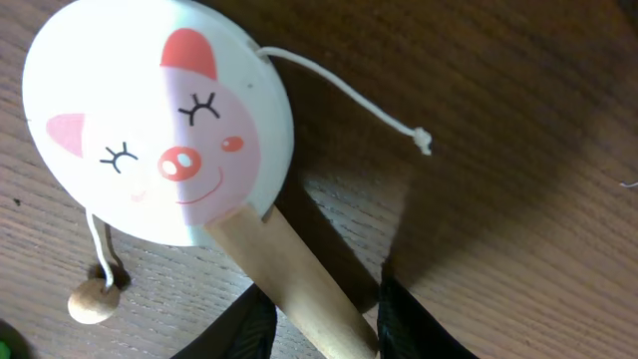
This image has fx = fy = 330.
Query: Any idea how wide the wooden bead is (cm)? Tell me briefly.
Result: About 1.2 cm, judging by the image.
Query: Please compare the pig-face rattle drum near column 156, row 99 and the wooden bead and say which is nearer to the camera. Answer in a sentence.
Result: The pig-face rattle drum is the nearer one.
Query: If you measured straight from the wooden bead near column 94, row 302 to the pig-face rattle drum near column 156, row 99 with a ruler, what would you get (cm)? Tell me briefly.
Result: 7.3 cm or so.
